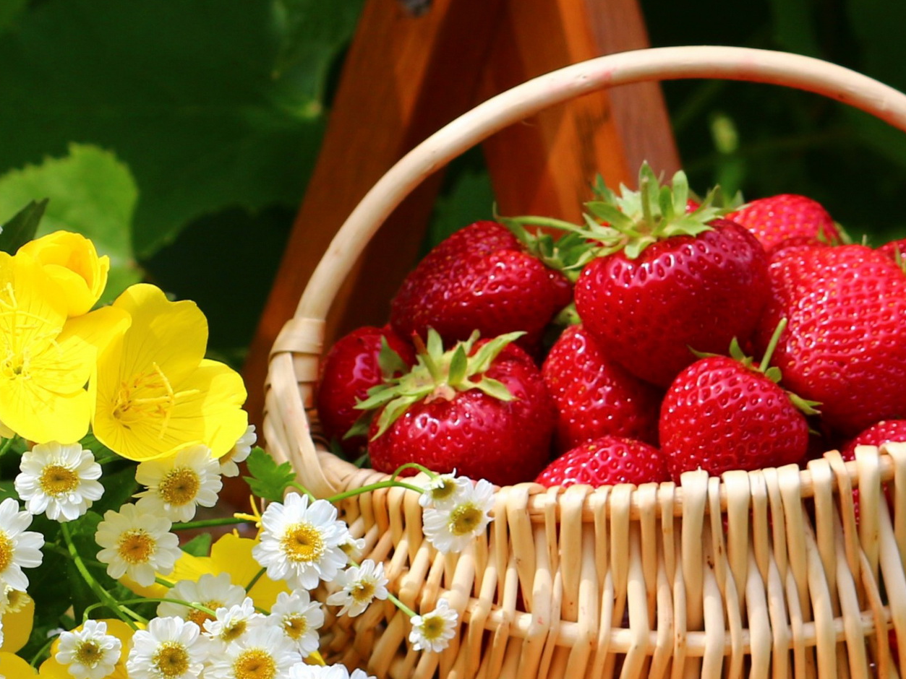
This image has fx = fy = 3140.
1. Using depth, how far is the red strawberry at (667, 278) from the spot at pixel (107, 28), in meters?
Close to 0.304 meters.
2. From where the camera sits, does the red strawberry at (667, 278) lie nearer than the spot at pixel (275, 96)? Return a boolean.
true
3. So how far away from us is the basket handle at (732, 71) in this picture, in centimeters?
64.0 centimeters, roughly.
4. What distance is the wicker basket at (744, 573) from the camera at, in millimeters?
Maybe 598 millimeters.
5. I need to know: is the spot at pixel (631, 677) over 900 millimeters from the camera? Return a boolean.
false
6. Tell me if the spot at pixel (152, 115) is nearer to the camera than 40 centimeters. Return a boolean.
false
